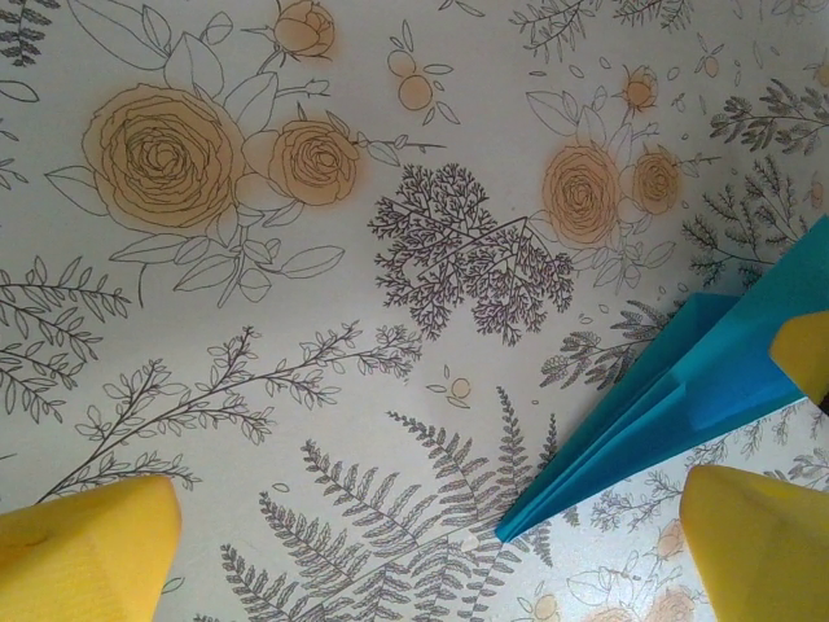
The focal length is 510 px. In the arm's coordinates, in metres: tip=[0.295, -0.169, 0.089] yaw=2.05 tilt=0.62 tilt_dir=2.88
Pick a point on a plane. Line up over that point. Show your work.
Plane: at (674, 402)
Where the gripper would land: (326, 421)
Error right in the image: about 0.147 m
Error up in the image: about -0.007 m (measured parallel to the ground, though from here the point appears above the landing spot)
Image right, in the arm's axes = (cos(yaw), sin(yaw)) = (cos(2.05), sin(2.05)) = (-0.461, 0.887)
Image up, in the arm's axes = (-sin(yaw), cos(yaw)) = (-0.887, -0.461)
Move = error right * image right + error up * image up = 0.147 * (-0.461, 0.887) + (-0.007) * (-0.887, -0.461) = (-0.062, 0.134) m
Goal = tip + move = (0.295, -0.169) + (-0.062, 0.134) = (0.233, -0.035) m
Distance to move = sqrt((-0.062)^2 + 0.134^2) = 0.148 m
Lined up to begin with (within 0.02 m)? 0.148 >= 0.02, so no
